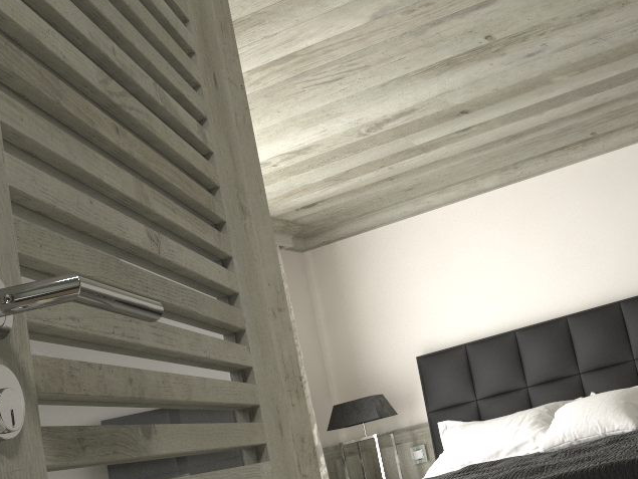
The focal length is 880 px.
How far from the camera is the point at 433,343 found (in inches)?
260

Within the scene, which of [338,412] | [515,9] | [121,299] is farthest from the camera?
[338,412]

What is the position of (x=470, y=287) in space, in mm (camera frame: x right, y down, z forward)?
(1117, 361, 6500)

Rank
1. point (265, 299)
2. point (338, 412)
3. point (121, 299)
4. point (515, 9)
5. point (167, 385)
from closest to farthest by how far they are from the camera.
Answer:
point (121, 299) → point (167, 385) → point (265, 299) → point (515, 9) → point (338, 412)

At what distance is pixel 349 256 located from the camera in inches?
278

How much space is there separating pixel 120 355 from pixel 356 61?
3246mm

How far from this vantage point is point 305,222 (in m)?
6.79

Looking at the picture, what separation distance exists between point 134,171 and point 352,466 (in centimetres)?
586

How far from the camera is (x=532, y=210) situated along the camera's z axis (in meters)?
6.31

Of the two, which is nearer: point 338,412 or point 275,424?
point 275,424

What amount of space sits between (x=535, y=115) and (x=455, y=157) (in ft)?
2.35

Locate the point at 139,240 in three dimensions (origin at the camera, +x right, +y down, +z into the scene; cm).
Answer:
(-22, 0, 120)

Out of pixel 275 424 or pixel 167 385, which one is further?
pixel 275 424

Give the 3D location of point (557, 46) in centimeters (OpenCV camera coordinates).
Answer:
(120, -99, 435)

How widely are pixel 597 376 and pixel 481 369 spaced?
33.7 inches

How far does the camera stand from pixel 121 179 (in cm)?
119

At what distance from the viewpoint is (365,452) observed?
268 inches

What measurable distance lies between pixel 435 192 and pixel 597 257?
1332mm

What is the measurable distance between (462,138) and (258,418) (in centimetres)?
418

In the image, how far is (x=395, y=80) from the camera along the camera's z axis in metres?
4.47

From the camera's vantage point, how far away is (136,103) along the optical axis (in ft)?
4.32

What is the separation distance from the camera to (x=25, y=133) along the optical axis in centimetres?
97

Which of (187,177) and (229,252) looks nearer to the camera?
(187,177)
